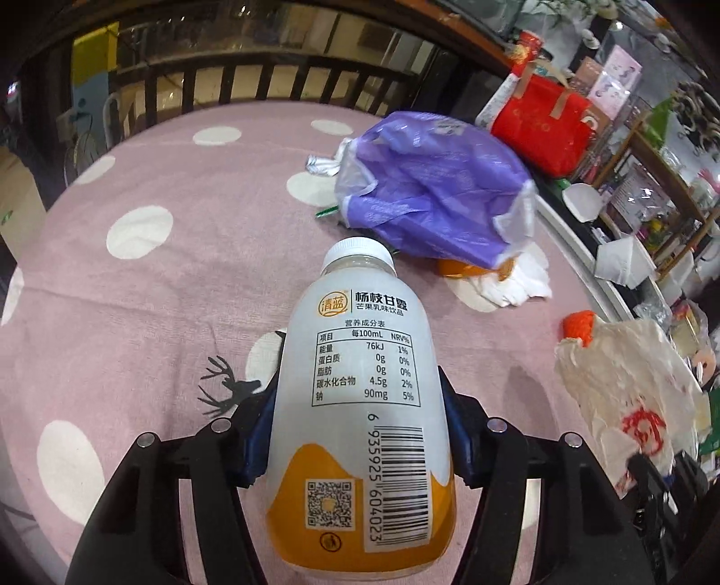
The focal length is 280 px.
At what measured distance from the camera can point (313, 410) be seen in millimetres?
75

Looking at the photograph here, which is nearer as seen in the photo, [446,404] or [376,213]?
[446,404]

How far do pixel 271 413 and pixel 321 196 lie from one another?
0.220m

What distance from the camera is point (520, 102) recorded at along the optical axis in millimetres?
492

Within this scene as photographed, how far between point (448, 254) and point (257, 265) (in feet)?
0.447

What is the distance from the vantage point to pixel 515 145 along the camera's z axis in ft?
1.830

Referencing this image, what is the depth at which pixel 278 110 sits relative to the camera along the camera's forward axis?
37.2 cm

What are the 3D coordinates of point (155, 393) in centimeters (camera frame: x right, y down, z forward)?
(-11.4, 5.1, 11.6)

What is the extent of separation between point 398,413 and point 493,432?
1.22 inches

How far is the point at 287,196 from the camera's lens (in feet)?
0.784

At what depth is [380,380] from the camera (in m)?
0.079

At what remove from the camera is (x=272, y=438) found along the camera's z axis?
7.8 centimetres

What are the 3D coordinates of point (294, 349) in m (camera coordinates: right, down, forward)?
(-0.024, 0.017, 0.095)

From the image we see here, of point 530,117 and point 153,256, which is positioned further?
point 530,117

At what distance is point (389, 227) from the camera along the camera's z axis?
210 mm

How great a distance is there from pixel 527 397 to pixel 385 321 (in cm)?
18.4

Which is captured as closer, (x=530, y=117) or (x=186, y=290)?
(x=186, y=290)

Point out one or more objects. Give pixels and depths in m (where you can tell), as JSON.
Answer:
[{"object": "white bag", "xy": [629, 387]}, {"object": "purple bag", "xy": [432, 188], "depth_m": 0.193}]
